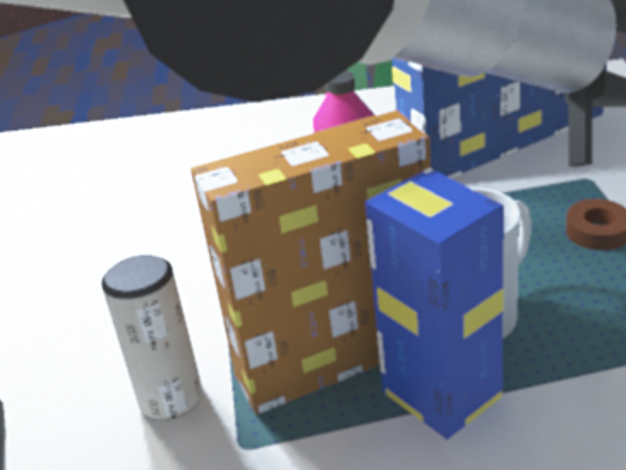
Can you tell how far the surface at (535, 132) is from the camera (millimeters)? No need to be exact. ~1030 millimeters
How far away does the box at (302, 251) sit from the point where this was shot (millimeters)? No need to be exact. ~662 millimeters
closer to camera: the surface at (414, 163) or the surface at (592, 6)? the surface at (592, 6)
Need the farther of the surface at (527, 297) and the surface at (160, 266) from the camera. the surface at (527, 297)
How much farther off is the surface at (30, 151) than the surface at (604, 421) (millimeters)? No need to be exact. ~479 millimeters
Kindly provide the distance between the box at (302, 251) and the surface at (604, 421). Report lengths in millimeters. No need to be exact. ~274 millimeters
